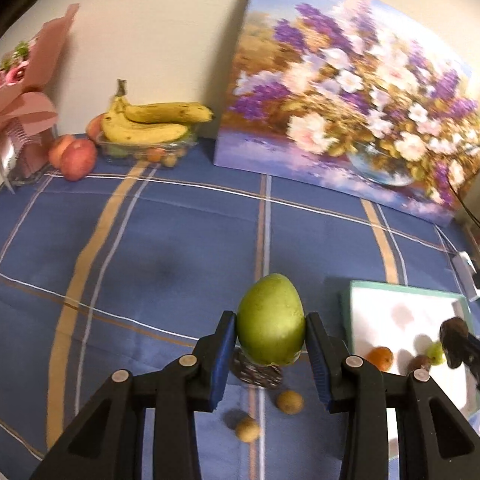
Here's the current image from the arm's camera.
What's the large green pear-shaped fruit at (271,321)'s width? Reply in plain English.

I'd say 33 mm.

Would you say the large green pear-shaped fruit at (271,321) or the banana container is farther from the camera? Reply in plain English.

I think the banana container.

